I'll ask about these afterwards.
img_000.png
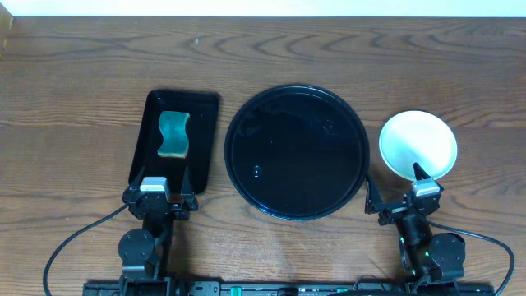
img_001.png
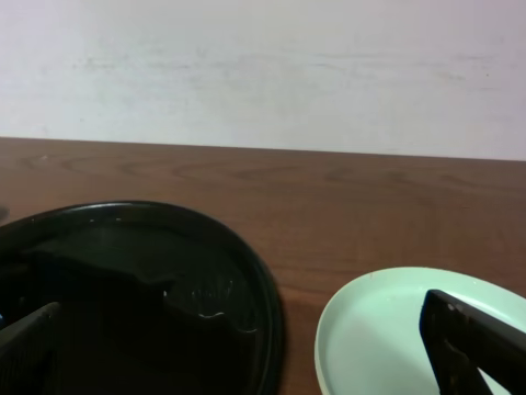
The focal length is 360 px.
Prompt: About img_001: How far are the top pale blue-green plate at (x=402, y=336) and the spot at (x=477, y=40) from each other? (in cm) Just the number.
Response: 42.7

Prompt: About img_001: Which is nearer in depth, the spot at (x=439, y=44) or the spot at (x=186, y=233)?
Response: spot at (x=186, y=233)

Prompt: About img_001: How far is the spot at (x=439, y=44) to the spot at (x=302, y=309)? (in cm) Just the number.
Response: 42.3

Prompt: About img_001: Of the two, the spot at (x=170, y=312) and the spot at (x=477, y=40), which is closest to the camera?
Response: spot at (x=170, y=312)

